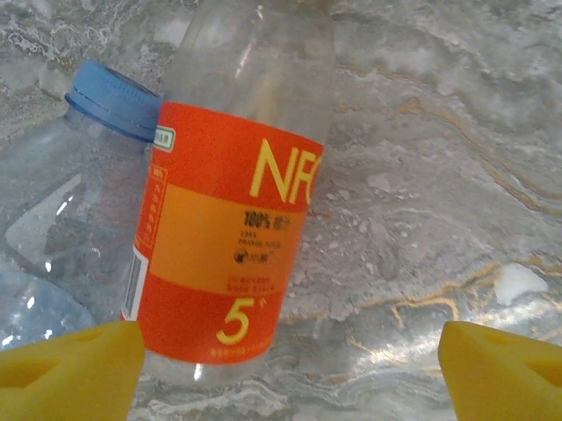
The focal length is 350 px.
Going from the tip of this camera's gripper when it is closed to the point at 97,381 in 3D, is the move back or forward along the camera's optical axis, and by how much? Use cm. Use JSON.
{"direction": "back", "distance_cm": 2.1}

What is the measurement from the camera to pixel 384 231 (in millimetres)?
154

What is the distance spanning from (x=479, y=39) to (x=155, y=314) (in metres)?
0.16

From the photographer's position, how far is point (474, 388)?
7.7 centimetres

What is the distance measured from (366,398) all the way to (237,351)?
95 millimetres

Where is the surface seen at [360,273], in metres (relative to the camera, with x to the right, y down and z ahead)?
(0.035, 0.029, 0.159)

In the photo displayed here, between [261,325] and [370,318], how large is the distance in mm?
69

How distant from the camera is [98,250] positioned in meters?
0.17

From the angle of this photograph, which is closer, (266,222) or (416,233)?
(266,222)

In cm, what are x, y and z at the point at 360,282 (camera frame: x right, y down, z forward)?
(3.5, 3.3, 15.9)

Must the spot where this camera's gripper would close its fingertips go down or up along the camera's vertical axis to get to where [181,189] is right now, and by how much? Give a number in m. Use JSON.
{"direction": "up", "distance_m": 0.041}

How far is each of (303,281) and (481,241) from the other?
8.1 centimetres

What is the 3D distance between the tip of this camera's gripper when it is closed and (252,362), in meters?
0.03

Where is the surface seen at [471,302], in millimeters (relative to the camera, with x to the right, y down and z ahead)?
(84, 41, 155)

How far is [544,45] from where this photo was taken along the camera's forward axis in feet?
0.44

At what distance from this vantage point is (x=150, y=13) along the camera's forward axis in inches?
5.82

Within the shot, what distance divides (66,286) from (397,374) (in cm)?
17.4

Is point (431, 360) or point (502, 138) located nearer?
point (502, 138)

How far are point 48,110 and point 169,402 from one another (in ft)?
0.53

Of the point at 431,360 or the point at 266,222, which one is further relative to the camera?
the point at 431,360

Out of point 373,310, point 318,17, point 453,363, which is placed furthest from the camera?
point 373,310

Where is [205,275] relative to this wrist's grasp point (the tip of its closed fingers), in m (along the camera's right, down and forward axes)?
(-0.025, -0.016, 0.008)

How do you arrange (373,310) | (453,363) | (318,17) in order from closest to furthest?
(453,363) < (318,17) < (373,310)

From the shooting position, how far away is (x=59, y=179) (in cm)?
16.7

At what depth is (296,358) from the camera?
170 millimetres

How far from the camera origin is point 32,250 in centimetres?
17.6

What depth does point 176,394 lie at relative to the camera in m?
0.18
